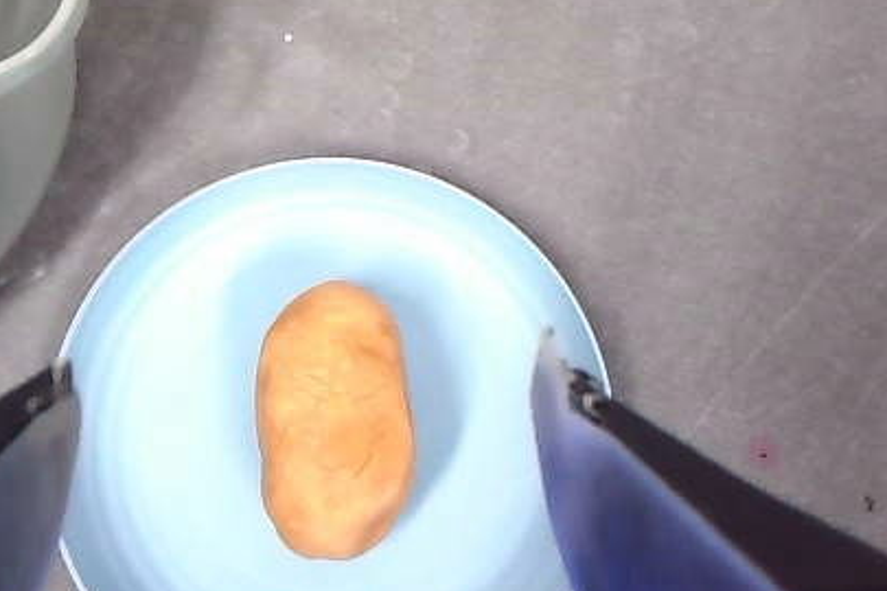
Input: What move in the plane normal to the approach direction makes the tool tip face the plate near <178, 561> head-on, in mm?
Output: 46 millimeters left and 172 millimeters down to line up with the plate near <178, 561>.
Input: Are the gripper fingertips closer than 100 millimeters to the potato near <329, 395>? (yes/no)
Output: no
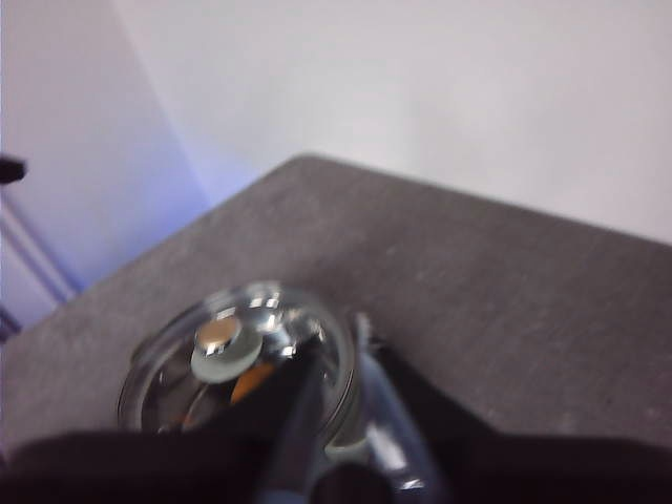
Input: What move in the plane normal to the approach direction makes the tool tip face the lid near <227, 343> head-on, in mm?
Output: 107 millimeters left and 165 millimeters down to line up with the lid near <227, 343>.
